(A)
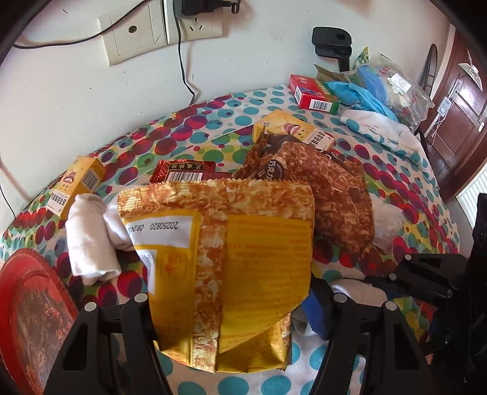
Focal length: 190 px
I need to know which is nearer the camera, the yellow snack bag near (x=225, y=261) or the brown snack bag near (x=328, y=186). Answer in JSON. {"result": "yellow snack bag"}
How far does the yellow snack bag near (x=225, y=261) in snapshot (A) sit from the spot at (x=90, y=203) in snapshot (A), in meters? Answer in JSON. {"result_m": 0.132}
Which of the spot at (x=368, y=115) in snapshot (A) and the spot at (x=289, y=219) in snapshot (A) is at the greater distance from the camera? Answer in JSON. {"result": "spot at (x=368, y=115) in snapshot (A)"}
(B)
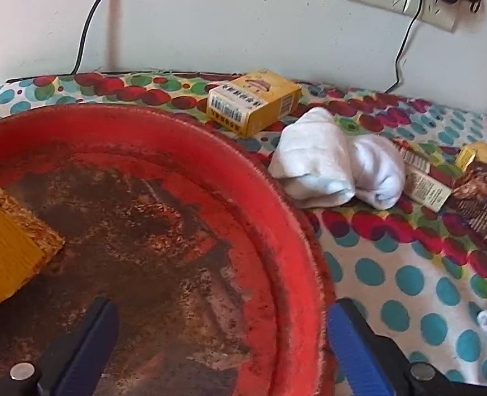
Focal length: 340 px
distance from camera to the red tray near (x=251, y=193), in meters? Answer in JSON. {"result_m": 0.237}
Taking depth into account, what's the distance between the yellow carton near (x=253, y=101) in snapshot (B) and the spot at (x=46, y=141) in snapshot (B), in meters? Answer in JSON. {"result_m": 0.188}
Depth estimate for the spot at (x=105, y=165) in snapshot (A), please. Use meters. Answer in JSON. {"result_m": 0.204}
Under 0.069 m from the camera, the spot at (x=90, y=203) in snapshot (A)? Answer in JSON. {"result": false}
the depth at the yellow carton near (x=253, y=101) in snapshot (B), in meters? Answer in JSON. {"result_m": 0.302}
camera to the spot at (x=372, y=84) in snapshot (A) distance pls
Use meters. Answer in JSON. {"result_m": 0.262}
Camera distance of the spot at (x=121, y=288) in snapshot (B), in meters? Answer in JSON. {"result_m": 0.195}
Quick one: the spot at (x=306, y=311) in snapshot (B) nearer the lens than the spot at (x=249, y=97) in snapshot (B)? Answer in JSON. {"result": true}
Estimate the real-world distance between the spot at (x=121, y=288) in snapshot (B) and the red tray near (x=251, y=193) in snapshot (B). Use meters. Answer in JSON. {"result_m": 0.107}
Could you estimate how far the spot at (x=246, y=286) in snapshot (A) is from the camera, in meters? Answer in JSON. {"result_m": 0.076}
